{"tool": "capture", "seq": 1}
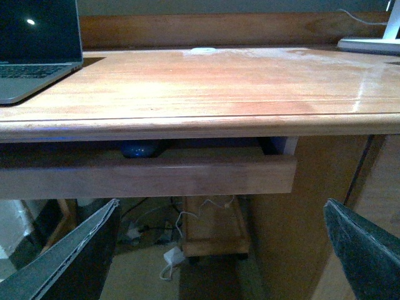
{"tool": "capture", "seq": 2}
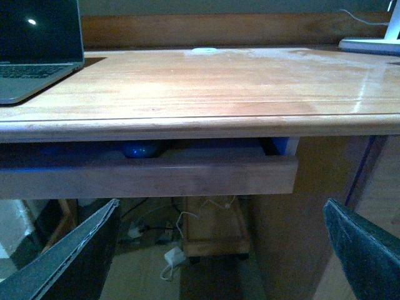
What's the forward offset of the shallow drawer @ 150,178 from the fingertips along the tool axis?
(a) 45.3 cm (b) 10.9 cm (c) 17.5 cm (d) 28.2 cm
c
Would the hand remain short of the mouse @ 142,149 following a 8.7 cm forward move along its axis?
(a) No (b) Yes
b
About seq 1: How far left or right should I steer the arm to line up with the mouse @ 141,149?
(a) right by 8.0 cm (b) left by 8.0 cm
b
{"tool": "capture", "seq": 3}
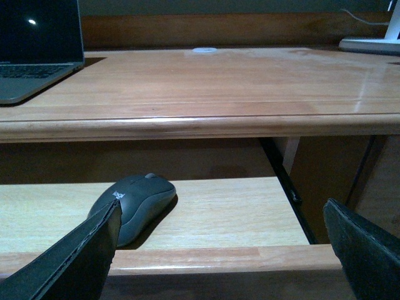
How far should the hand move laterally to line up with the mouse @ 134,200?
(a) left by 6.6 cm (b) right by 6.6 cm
a
